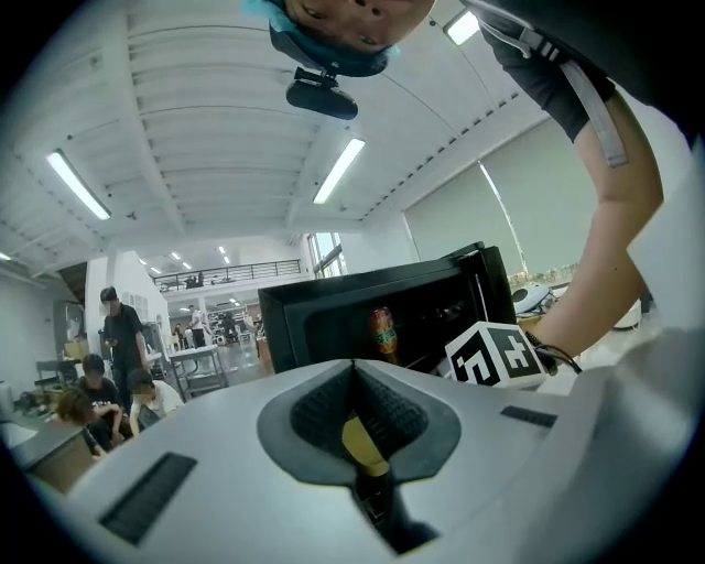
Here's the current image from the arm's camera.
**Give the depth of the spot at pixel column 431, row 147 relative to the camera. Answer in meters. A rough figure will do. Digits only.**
2.3

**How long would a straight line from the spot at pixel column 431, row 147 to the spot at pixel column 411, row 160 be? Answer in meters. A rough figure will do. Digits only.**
0.4

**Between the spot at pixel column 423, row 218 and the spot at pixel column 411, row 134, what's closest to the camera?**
spot at pixel column 411, row 134

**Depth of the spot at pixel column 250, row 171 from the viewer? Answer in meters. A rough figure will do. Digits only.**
2.1

